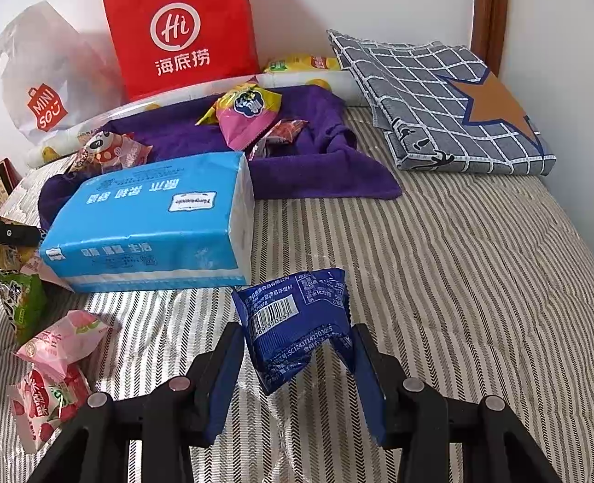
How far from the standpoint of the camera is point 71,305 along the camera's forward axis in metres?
0.18

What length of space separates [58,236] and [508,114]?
52.1cm

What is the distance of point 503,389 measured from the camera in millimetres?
123

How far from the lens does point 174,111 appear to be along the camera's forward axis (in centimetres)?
35.7

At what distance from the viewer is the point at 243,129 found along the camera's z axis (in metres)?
0.29

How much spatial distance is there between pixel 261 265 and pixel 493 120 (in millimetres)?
359

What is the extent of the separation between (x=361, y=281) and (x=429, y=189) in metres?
0.13

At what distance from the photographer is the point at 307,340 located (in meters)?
0.10

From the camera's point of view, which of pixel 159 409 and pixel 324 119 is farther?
pixel 324 119

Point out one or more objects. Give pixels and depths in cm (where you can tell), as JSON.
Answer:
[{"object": "blue tissue pack", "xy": [161, 220], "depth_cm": 14.8}, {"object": "white plastic bag", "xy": [46, 78]}, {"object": "green packet", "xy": [20, 302]}, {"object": "blue snack packet", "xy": [296, 318], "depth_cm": 10.5}, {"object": "folded checked cloth", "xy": [433, 107], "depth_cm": 30.4}, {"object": "red paper bag", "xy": [180, 23]}]

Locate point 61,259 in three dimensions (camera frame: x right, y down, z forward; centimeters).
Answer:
(-16.4, 0.9, 14.8)

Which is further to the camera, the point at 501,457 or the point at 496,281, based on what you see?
the point at 496,281

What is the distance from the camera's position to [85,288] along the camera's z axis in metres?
0.18

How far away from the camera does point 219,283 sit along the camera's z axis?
0.18 metres

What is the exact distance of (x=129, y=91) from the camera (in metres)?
0.38

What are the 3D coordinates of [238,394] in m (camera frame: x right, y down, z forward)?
(-0.032, 0.083, 0.136)

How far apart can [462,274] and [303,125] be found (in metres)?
0.23

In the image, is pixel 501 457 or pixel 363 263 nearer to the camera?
pixel 501 457
